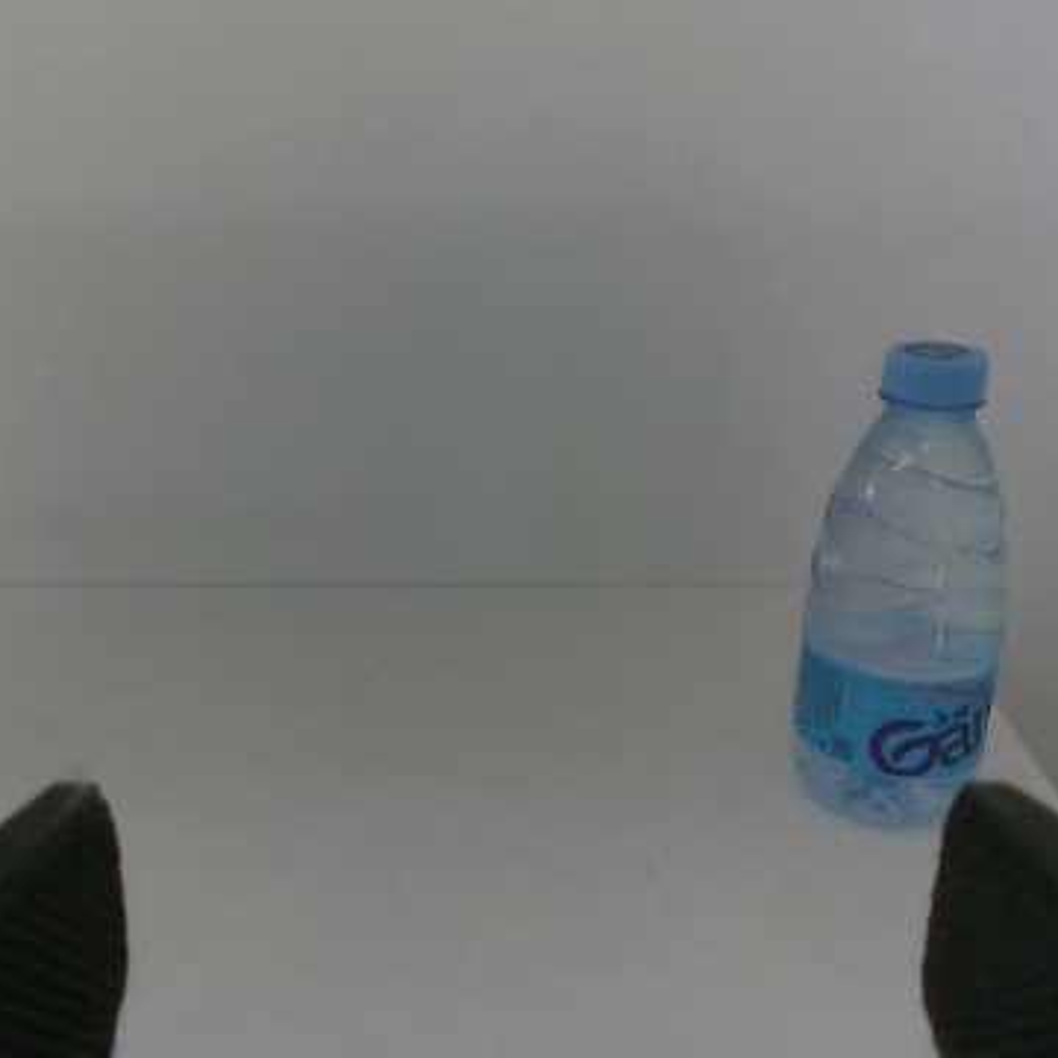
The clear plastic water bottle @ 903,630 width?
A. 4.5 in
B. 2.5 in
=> B.
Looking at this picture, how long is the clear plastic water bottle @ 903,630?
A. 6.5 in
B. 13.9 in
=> A.
